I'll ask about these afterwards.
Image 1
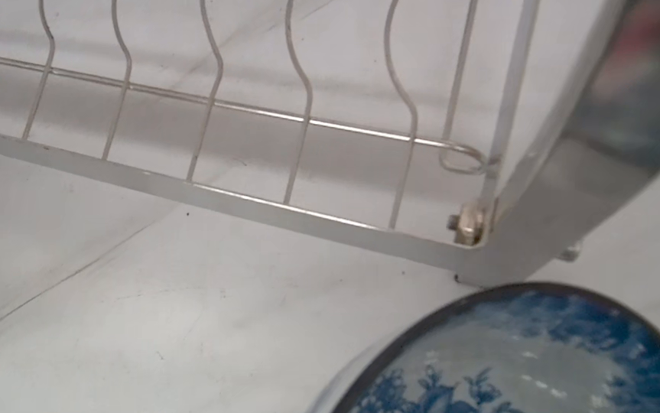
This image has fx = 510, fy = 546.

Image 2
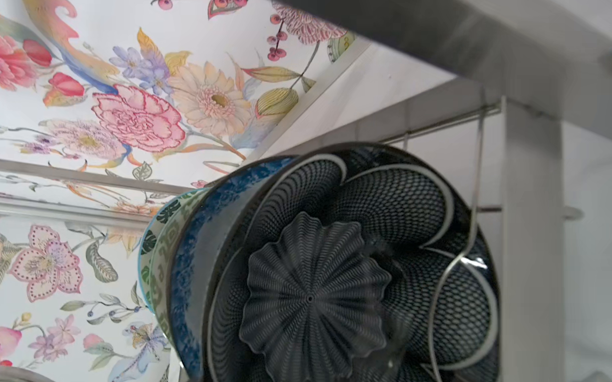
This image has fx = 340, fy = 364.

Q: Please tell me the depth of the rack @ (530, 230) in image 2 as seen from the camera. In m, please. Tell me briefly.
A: Depth: 0.103 m.
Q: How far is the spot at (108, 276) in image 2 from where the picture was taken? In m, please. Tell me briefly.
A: About 0.782 m.
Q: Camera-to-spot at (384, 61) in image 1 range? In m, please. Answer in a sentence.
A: The camera is 0.234 m from the spot at (384, 61) in image 1.
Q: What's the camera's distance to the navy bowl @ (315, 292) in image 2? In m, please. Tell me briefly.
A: Depth: 0.137 m.
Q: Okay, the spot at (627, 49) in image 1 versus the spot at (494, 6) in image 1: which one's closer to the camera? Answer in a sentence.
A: Pretty sure it's the spot at (627, 49) in image 1.
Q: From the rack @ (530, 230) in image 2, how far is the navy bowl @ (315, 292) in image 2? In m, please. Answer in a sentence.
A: That's roughly 0.074 m.
